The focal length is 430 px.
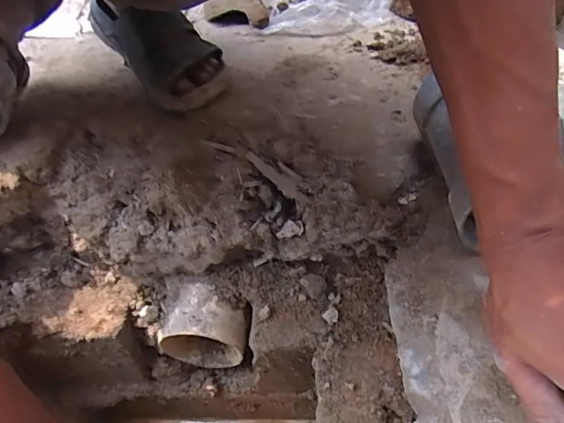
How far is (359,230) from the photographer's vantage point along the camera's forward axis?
49.8 centimetres

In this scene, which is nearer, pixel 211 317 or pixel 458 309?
pixel 458 309

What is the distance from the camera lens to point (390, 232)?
467 mm

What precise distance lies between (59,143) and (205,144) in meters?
0.194

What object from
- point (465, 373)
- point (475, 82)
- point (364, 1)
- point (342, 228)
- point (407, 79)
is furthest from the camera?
point (364, 1)

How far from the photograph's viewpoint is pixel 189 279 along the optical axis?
0.588m

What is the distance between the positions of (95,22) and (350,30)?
368mm

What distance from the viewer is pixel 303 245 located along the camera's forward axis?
52.5 centimetres

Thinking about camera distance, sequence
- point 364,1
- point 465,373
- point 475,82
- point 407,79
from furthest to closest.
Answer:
point 364,1 > point 407,79 > point 465,373 > point 475,82

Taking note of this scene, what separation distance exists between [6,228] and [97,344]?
0.602 feet

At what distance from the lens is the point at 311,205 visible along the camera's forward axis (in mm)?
506

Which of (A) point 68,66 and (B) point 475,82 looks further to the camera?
(A) point 68,66

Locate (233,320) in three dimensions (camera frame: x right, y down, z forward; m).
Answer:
(-0.063, 0.143, 0.571)

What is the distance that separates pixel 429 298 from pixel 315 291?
0.558ft

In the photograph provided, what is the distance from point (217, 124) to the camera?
1.794 feet

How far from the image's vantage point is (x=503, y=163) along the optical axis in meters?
0.223

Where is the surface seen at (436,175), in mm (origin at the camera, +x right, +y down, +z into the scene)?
(165, -39, 453)

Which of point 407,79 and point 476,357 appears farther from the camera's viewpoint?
point 407,79

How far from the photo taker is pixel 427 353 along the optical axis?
386mm

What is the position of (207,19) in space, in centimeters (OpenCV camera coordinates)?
(-12.3, -32.0, 72.9)

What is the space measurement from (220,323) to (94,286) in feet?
0.585

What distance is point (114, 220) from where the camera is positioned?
1.870ft

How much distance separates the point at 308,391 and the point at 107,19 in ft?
1.944
